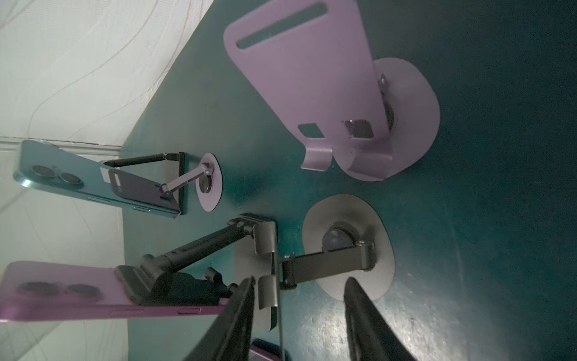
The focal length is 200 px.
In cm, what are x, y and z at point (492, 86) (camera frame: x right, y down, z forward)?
(11.0, -4.7, 11.5)

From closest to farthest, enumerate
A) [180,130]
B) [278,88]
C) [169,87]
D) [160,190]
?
[278,88] < [160,190] < [180,130] < [169,87]

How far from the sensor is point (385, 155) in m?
0.105

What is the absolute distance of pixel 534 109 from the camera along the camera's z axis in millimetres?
105

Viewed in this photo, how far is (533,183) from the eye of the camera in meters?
0.105

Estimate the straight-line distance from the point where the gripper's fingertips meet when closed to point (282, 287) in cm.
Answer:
5.3

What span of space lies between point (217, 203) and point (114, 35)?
349 millimetres

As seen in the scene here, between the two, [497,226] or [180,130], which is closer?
[497,226]

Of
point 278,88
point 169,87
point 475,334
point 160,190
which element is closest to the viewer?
point 278,88

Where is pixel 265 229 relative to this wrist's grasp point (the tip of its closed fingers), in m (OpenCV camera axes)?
(-0.023, -0.013, 0.055)

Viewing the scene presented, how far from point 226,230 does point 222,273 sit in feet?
0.389

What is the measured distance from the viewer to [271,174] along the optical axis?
23.2 cm

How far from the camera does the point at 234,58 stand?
0.087 meters

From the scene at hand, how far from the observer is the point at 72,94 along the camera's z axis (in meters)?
0.478

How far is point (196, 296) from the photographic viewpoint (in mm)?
168

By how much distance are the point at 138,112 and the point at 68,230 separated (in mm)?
444

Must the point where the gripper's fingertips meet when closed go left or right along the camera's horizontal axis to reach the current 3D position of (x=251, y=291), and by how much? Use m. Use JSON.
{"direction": "left", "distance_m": 0.020}

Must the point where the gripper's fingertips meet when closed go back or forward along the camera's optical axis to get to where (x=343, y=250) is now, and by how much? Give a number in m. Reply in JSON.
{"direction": "forward", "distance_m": 0.051}

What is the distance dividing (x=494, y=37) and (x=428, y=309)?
0.160 meters

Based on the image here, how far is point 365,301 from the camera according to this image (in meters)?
0.077

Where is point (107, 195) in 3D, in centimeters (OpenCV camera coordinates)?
(-20.1, 2.1, 21.2)

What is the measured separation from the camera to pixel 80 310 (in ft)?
0.365

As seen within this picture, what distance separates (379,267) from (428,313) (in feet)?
0.122

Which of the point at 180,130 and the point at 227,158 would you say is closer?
the point at 227,158

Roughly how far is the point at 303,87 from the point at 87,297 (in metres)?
0.166

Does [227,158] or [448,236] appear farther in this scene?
[227,158]

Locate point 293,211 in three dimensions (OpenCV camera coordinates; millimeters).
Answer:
(-5, 36, 210)
